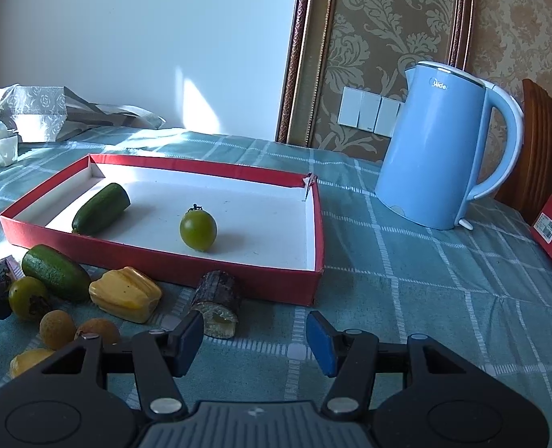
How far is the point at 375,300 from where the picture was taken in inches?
9.83

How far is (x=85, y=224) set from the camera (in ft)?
0.788

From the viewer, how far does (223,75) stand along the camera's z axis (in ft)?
2.268

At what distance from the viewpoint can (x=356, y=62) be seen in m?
0.582

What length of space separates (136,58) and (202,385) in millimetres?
835

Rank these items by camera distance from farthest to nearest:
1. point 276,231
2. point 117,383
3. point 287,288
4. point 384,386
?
point 276,231 → point 287,288 → point 384,386 → point 117,383

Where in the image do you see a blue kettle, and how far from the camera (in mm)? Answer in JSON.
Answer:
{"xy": [438, 149], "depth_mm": 366}

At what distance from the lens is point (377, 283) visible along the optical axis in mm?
271

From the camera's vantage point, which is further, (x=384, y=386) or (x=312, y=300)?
(x=312, y=300)

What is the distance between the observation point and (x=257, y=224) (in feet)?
1.049

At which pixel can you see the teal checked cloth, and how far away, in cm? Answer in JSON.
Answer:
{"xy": [418, 298], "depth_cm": 26.0}

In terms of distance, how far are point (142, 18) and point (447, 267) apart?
88.0 cm

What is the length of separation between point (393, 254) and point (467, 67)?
57.8cm

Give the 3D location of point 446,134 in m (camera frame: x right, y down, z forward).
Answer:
(0.234, -0.125, 0.354)

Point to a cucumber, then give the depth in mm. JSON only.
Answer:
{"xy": [101, 208], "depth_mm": 259}

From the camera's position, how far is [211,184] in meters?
0.374

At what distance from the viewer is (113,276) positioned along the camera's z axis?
19.3cm

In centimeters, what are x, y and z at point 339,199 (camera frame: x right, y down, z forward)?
(8.9, -3.5, 42.0)

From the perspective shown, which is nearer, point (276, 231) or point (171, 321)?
point (171, 321)

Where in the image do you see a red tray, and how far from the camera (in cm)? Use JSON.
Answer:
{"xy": [257, 287], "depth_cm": 21.9}

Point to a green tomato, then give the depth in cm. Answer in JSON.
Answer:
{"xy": [198, 231], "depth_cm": 25.4}

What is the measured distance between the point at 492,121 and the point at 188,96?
0.827 m
